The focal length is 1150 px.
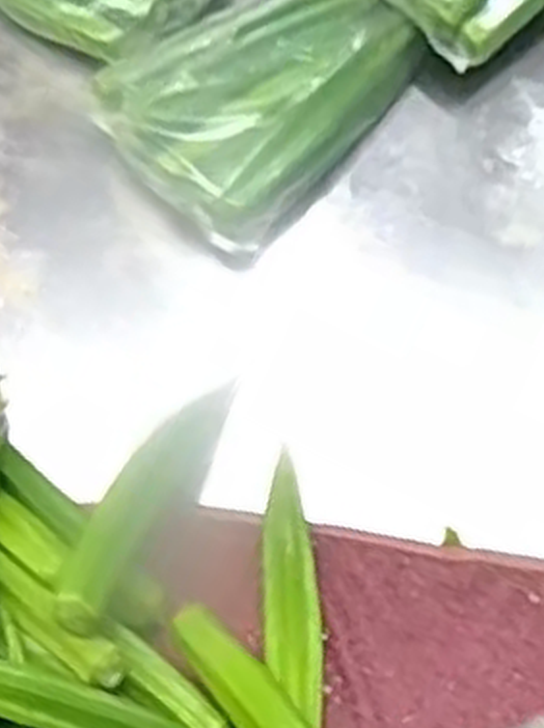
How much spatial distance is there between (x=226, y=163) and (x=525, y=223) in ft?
0.486

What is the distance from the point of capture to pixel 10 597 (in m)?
0.463

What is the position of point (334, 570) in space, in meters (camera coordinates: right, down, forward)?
(0.027, 0.089, 0.494)

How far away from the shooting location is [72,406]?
0.572 metres

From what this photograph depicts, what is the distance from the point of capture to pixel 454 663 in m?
0.478

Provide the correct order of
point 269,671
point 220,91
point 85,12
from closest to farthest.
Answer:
point 269,671, point 220,91, point 85,12

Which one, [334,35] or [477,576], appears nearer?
[477,576]

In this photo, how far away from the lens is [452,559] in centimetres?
49.5

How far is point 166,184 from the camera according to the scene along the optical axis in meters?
0.557

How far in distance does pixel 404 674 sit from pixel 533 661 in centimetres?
5.3

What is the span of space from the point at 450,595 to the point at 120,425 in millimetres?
188

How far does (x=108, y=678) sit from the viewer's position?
0.449 m

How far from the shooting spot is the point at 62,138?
0.624 meters

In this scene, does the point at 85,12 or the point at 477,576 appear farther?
the point at 85,12

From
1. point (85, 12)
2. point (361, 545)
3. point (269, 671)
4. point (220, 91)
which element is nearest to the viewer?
point (269, 671)

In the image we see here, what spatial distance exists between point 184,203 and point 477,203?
0.475ft

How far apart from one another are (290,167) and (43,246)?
13.3 centimetres

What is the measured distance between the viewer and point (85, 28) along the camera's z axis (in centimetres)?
61.7

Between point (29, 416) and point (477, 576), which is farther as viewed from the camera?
point (29, 416)

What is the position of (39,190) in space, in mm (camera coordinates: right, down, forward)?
(-121, -89, 609)

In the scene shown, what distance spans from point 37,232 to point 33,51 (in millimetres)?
111

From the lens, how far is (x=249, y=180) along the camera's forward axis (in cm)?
54.3

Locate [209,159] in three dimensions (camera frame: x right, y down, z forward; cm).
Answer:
(-3.0, -9.3, 54.9)
